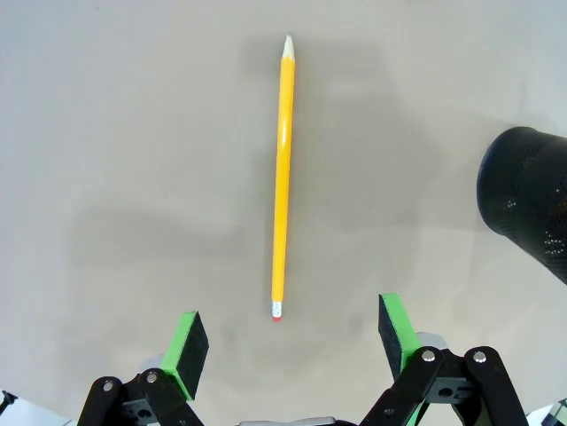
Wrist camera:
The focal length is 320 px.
Q1. Who's closer to the camera, the spot at <523, 126> or the spot at <60, 238>?
A1. spot at <523, 126>

Q2. I want to know how far the long yellow-orange wooden pencil located at <283, 177> is from the camera. I need it in inches. Digits only.
A2. 7.3

Q3. What distance is the spot at <333, 77> from the camera at? I need it in inches. Digits only.
A3. 6.7

Q4. distance camera the spot at <134, 307>
I need it in inches. Digits only.
A4. 8.9

Q5. If I drew a straight line from the spot at <333, 77> to the long yellow-orange wooden pencil located at <283, 177>, how long would it be? I need it in inches. Digits only.
A5. 2.6

Q6. Is it the spot at <349, 118> or the spot at <508, 339> that's closer to the camera?
A6. spot at <349, 118>

Q7. Find the depth of the spot at <377, 75>. I need it in inches. Digits only.
A7. 6.7

